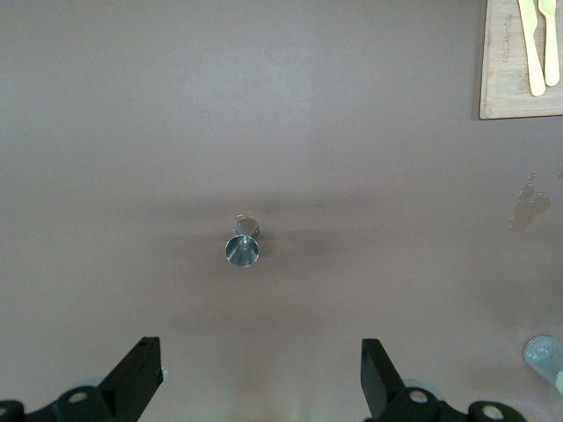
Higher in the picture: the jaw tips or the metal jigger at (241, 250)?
the metal jigger at (241, 250)
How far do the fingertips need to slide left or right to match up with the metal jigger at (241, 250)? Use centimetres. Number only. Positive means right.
-5.2
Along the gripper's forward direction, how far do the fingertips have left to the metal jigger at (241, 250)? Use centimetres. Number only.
32.5
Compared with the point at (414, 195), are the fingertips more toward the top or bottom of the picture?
bottom
